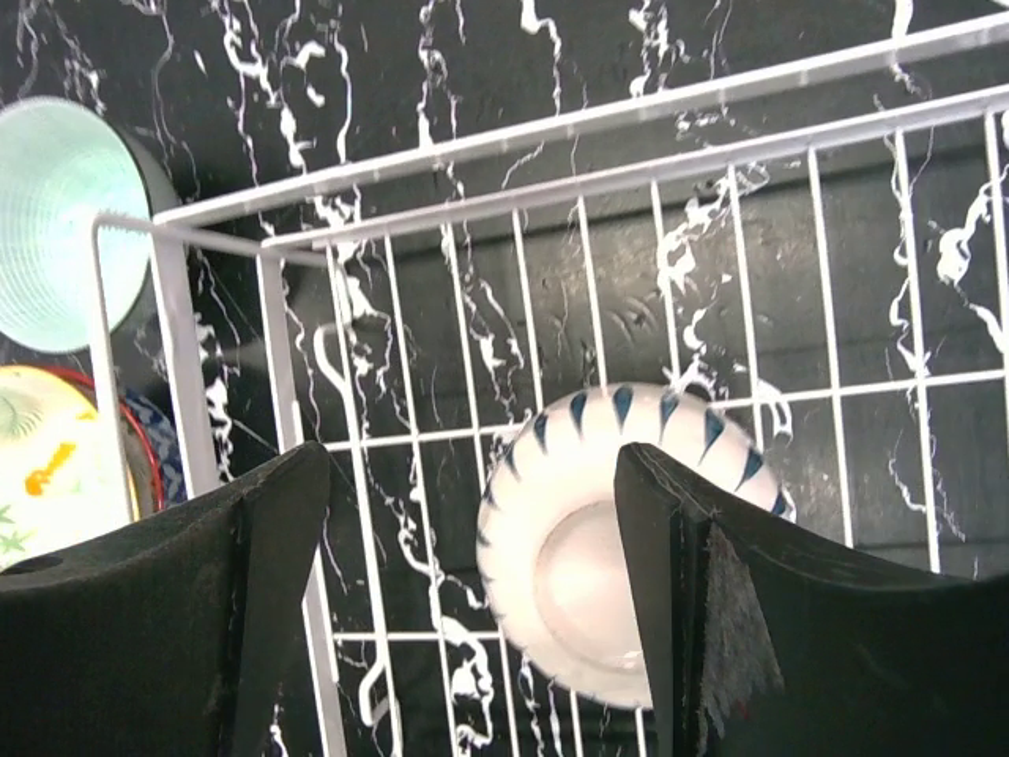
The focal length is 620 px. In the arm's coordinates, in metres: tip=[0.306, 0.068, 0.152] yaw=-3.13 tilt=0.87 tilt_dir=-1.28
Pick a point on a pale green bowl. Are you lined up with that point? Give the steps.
Pale green bowl: at (68, 169)
Where the gripper would land if lowered vertically: (532, 425)
Gap right in the picture: about -0.233 m
Gap up in the picture: about 0.110 m
Picture right, in the arm's axes = (cos(yaw), sin(yaw)) = (cos(-3.13), sin(-3.13)) = (-1.000, -0.012)
Picture up, in the arm's axes = (-sin(yaw), cos(yaw)) = (0.012, -1.000)
Move = gap right * picture right + gap up * picture up = -0.233 * (-1.000, -0.012) + 0.110 * (0.012, -1.000) = (0.234, -0.107) m
New position = tip + move = (0.306, 0.068) + (0.234, -0.107) = (0.540, -0.039) m
Length of the move = sqrt(0.234^2 + (-0.107)^2) = 0.257 m
Lined up (within 0.02 m)? 0.257 >= 0.02, so no
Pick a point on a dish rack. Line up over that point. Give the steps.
Dish rack: at (804, 145)
Where the gripper would land if lowered vertically: (532, 425)
Gap right in the picture: about 0.087 m
Gap up in the picture: about 0.094 m
Picture right, in the arm's axes = (cos(yaw), sin(yaw)) = (cos(-3.13), sin(-3.13)) = (-1.000, -0.012)
Picture up, in the arm's axes = (-sin(yaw), cos(yaw)) = (0.012, -1.000)
Move = gap right * picture right + gap up * picture up = 0.087 * (-1.000, -0.012) + 0.094 * (0.012, -1.000) = (-0.086, -0.095) m
New position = tip + move = (0.306, 0.068) + (-0.086, -0.095) = (0.220, -0.027) m
Length of the move = sqrt((-0.086)^2 + (-0.095)^2) = 0.128 m
Lined up to begin with (within 0.02 m)? 0.128 >= 0.02, so no
